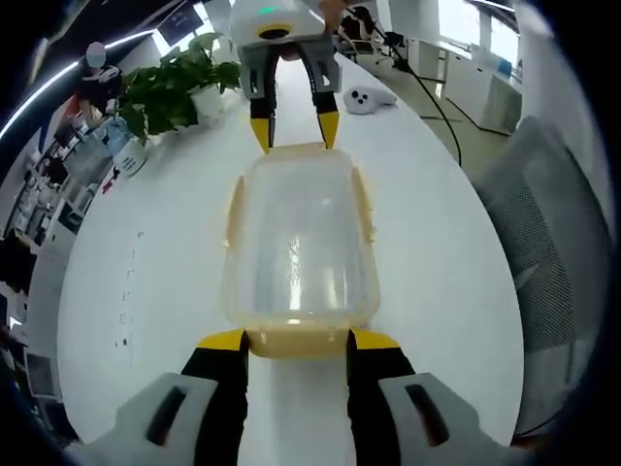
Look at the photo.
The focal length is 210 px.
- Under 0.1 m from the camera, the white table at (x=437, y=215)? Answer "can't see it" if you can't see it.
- no
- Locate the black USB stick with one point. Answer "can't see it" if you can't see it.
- can't see it
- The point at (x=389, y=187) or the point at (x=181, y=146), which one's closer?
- the point at (x=389, y=187)
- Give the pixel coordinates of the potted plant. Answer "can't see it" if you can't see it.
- (x=175, y=92)
